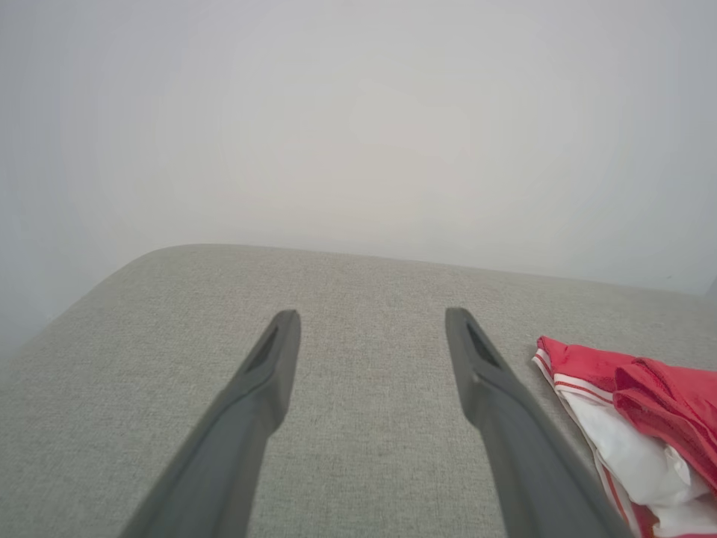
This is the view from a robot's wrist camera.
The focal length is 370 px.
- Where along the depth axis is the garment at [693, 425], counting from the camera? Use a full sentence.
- From where the picture was taken, the garment at [693, 425] is about 19.1cm away.
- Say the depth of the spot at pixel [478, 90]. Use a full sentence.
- The distance between the lens and the spot at pixel [478, 90] is 54.7cm.
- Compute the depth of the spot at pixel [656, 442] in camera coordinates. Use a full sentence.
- The camera is separated from the spot at pixel [656, 442] by 20.6cm.
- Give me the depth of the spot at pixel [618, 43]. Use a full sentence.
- The image puts the spot at pixel [618, 43] at a depth of 50.0cm.
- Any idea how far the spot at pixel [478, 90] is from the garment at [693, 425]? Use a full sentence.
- The actual distance between the spot at pixel [478, 90] and the garment at [693, 425] is close to 50.8cm.
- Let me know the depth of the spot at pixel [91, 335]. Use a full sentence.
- Seen from the camera, the spot at pixel [91, 335] lies at a depth of 32.0cm.
